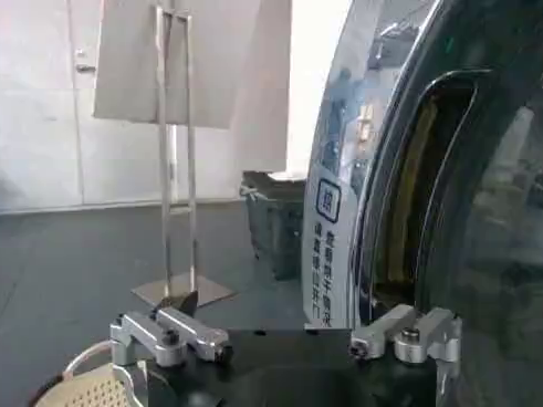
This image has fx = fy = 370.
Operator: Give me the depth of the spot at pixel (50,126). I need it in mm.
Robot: 2687 millimetres
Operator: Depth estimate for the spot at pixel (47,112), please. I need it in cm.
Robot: 266.8 centimetres
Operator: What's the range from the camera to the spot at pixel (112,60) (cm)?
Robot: 110.8 centimetres
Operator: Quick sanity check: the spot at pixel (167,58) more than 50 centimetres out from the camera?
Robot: Yep
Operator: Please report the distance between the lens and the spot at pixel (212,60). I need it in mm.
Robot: 1296 millimetres
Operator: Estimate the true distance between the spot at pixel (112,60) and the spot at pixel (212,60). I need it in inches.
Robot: 13.5 inches
